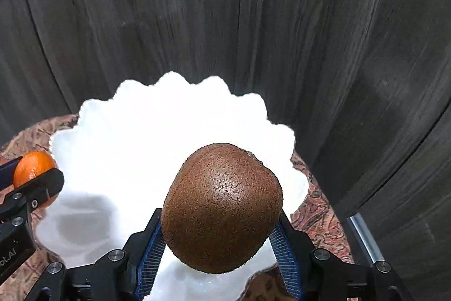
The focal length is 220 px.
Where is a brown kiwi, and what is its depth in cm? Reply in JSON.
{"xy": [222, 207], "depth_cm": 8.2}
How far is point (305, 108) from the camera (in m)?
0.350
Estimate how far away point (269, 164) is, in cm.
23.1
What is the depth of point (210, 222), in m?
0.082
